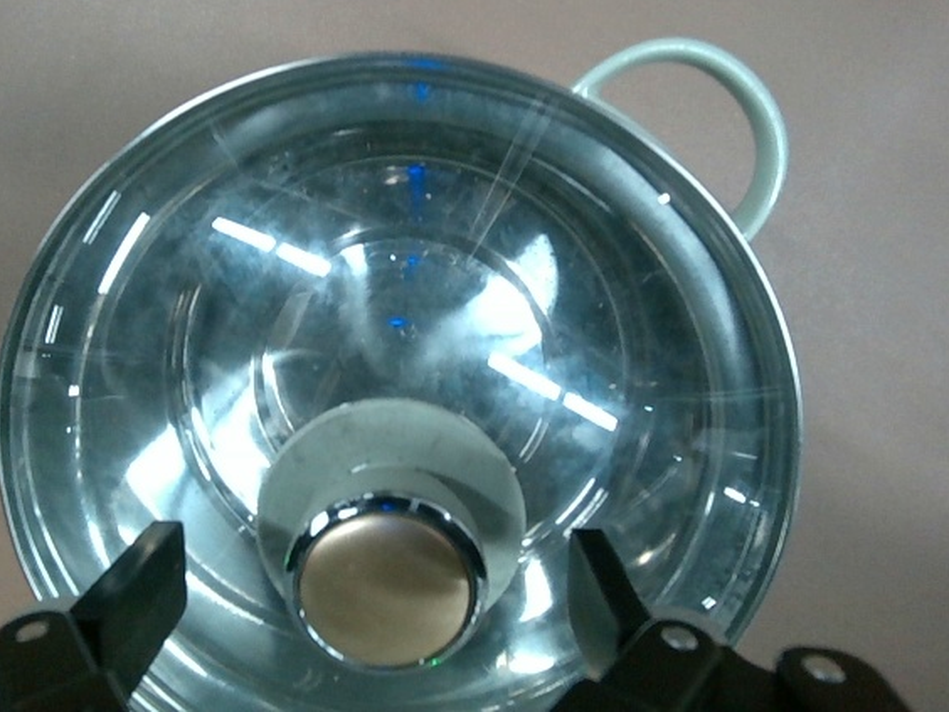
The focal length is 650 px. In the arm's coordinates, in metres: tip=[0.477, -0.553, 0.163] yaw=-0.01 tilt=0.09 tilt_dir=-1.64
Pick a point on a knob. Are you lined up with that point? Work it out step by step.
Knob: at (389, 586)
Spot straight below the gripper: (378, 561)
Offset right in the picture ~ 0.005 m
Offset up in the picture ~ 0.010 m, after correcting for the viewing angle (in raw pixels, the point is below the landing spot)
Picture right, in the arm's axes = (cos(yaw), sin(yaw)) = (cos(-0.01), sin(-0.01)) = (1.000, -0.010)
Picture up, in the arm's axes = (-sin(yaw), cos(yaw)) = (0.010, 1.000)
Move = offset right * picture right + offset up * picture up = 0.005 * (1.000, -0.010) + 0.010 * (0.010, 1.000) = (0.005, 0.010) m
New position = tip + move = (0.477, -0.553) + (0.005, 0.010) = (0.482, -0.543) m
Length of the move = sqrt(0.005**2 + 0.010**2) = 0.011 m
Lined up (within 0.02 m)? 0.011 < 0.02, so yes
